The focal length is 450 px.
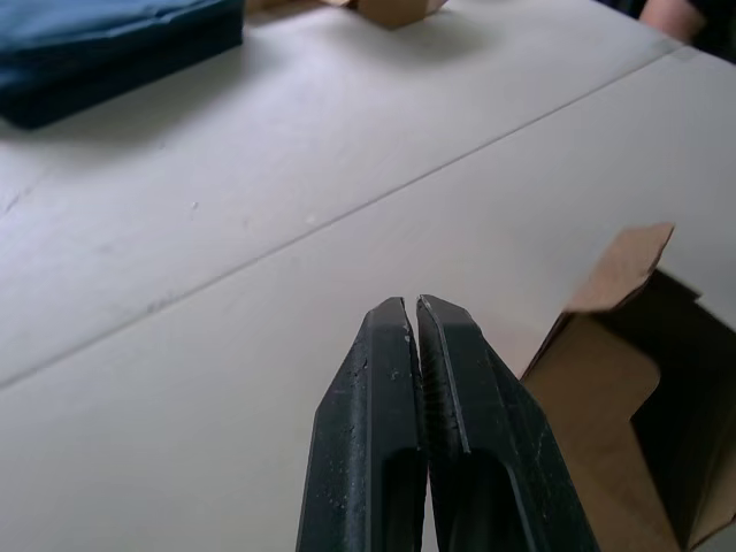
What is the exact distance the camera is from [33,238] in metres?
0.252

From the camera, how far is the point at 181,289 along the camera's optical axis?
245mm

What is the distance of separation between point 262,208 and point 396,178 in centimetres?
9.4

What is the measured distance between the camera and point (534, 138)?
14.18 inches

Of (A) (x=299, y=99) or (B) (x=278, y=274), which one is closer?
(B) (x=278, y=274)

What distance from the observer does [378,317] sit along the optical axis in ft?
0.274

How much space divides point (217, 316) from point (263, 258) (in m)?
0.047

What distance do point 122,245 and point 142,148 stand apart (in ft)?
0.298

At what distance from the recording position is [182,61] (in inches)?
14.62

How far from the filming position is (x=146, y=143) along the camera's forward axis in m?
0.317

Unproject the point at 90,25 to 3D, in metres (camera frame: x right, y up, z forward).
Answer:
(-0.196, 0.176, 0.315)

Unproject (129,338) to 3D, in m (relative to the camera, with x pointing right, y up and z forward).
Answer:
(-0.116, -0.031, 0.219)

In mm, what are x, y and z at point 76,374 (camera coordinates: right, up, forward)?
(-131, -45, 202)

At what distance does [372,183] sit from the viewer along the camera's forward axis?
1.017 feet

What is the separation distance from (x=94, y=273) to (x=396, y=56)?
0.325 m

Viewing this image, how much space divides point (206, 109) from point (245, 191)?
0.322ft

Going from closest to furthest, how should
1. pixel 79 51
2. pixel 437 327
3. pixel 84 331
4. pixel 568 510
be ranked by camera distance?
pixel 568 510, pixel 437 327, pixel 84 331, pixel 79 51

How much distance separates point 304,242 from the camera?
0.273 m

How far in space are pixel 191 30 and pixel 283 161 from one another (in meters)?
0.152

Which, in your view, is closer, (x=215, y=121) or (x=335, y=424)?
(x=335, y=424)

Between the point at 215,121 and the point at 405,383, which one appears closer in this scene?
the point at 405,383

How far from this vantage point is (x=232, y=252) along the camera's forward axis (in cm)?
26.6

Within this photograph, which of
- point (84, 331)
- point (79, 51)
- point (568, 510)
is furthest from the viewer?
point (79, 51)
